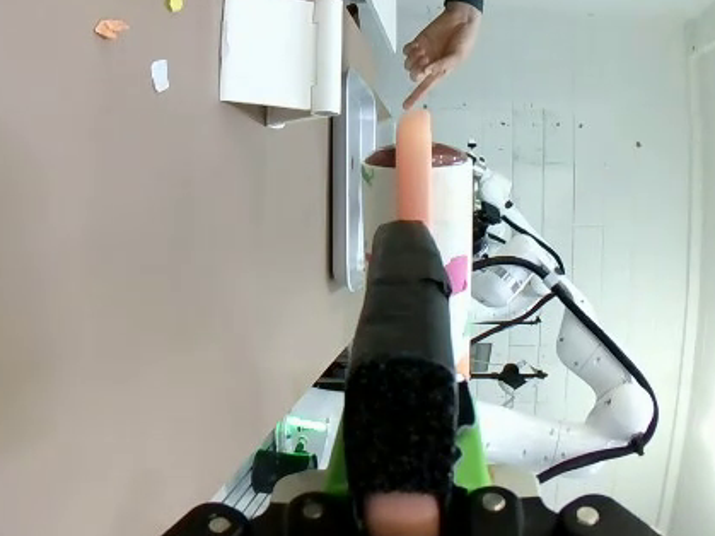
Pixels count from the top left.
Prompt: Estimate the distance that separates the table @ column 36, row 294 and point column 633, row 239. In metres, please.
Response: 4.026 metres

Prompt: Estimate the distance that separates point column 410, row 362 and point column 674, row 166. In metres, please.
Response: 4.197 metres

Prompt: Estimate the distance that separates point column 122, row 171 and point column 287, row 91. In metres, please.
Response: 0.209 metres

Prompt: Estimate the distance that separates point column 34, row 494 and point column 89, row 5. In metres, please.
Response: 0.258 metres

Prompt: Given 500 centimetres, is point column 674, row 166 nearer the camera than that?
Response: yes

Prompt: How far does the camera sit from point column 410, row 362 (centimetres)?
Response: 9.5 centimetres

